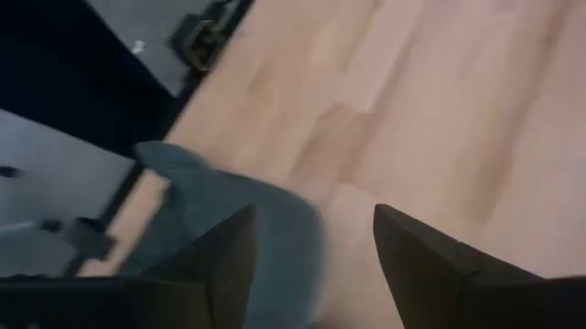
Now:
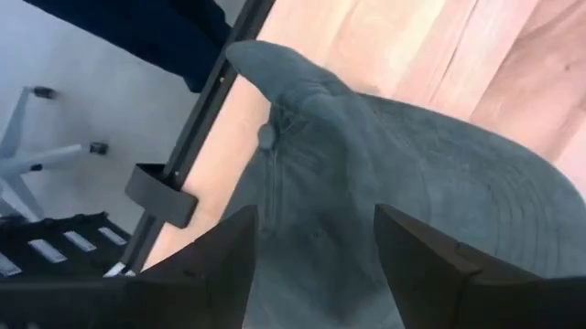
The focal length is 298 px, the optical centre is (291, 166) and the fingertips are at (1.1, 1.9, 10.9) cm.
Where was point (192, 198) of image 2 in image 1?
[111, 241]
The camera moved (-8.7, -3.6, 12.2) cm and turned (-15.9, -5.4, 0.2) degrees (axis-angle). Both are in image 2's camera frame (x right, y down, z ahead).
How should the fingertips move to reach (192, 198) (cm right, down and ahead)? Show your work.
Same point in image 1: (111, 241)
Lens distortion: small
Corrected for the turn = (111, 241) rotated by (15.9, 5.4, -0.2) degrees = (152, 156)
Parallax in y = 156 − 198 = -42 px
Pixels from centre = 156 − 166 = -10 px
Depth = (focal length × move down − pixels from centre × move ahead) / parallax = (298 × (-3.6) − (-10) × 12.2) / (-42) = (-1072.8 − (-122)) / (-42) = -950.8 / (-42) = 22.6 cm
Right of the camera = (x − centre x) × depth / focal length = (192 − 291) × 22.6 / 298 = -7.5 cm
Down from the camera = (y − centre y) × depth / focal length = (198 − 166) × 22.6 / 298 = 2.4 cm
From the fingertips = (right, down, depth) − fingertips = (-7.5, 2.4, 22.6) − (1.1, 1.9, 10.9) = (-8.6, 0.5, 11.7) cm
Is that point where the fingertips would close? no
